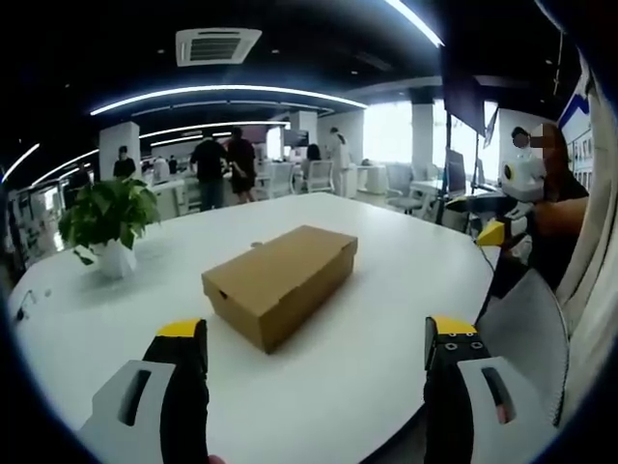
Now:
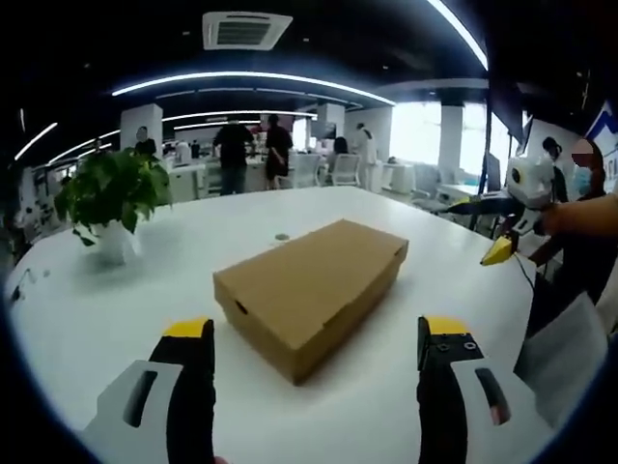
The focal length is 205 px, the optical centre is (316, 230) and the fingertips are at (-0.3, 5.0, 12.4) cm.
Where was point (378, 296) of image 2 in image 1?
[333, 282]
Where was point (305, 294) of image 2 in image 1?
[268, 281]
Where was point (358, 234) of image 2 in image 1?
[315, 235]
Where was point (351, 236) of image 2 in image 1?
[309, 237]
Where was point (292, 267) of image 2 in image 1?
[260, 263]
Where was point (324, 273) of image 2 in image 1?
[284, 266]
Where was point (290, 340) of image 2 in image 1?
[255, 310]
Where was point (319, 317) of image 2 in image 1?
[276, 295]
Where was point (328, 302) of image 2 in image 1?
[284, 284]
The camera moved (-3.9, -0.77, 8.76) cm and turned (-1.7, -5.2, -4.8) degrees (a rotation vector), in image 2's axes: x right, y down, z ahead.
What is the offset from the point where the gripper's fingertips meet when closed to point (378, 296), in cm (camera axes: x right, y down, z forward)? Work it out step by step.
Same point in image 1: (333, 282)
Lens distortion: too large to triangulate
Estimated depth ≈ 30.4 cm
Right of the camera ≈ 9.8 cm
Down from the camera ≈ 10.5 cm
From the fingertips = (right, down, depth) - fingertips = (9.8, 10.5, 30.4) - (-0.3, 5.0, 12.4) = (10.1, 5.5, 18.0) cm
Is that point where the fingertips would close? no
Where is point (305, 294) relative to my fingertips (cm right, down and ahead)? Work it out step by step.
Same point in image 1: (268, 281)
Lens distortion: small
Corrected for the turn = (268, 281) rotated by (1.7, 5.2, 4.8) degrees = (284, 270)
Disparity in y = 270 - 294 = -24 px
Pixels from centre = 270 - 230 = 40 px
Depth = (focal length · move down - pixels from centre · move ahead) / disparity = (205 · (-0.77) - 40 · 8.76) / (-24) = (-157.85 - 350.4) / (-24) = -508.25 / (-24) = 21.2 cm
Right of the camera ≈ -1.2 cm
Down from the camera ≈ 6.8 cm
From the fingertips = (right, down, depth) - fingertips = (-1.2, 6.8, 21.2) - (-0.3, 5.0, 12.4) = (-0.9, 1.8, 8.8) cm
Is that point where the fingertips would close? no
